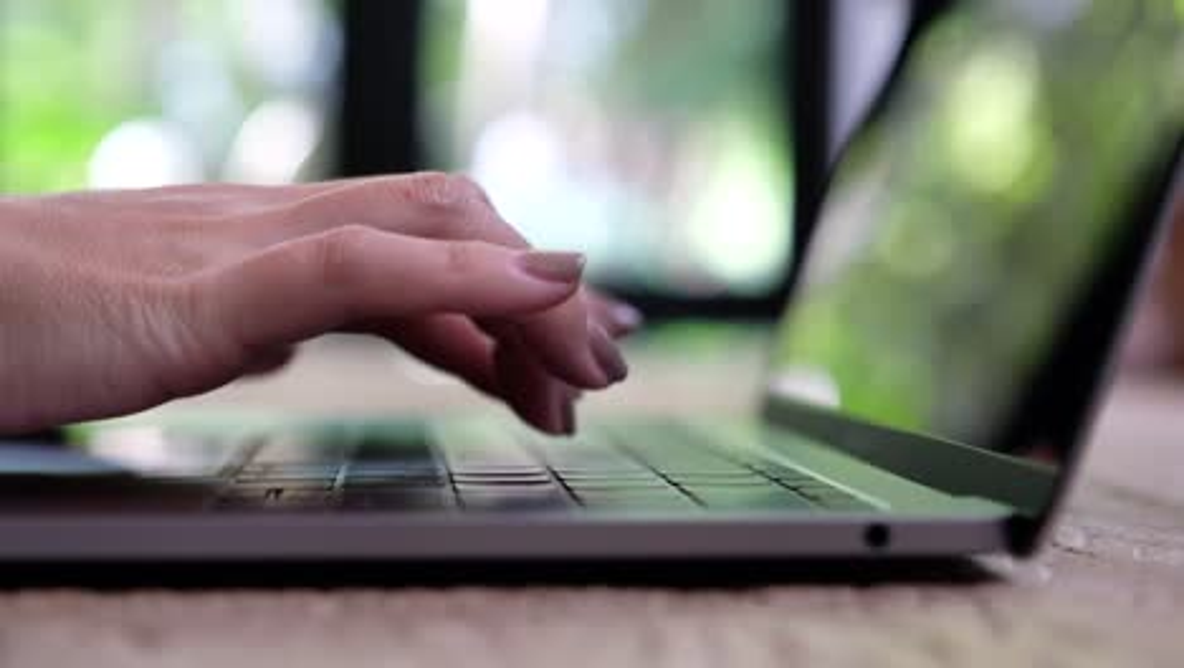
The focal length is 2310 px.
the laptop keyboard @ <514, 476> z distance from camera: 0.37 meters.
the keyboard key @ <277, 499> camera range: 0.34 meters.
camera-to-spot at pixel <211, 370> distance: 0.37 meters.
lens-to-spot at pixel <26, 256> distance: 0.37 meters.
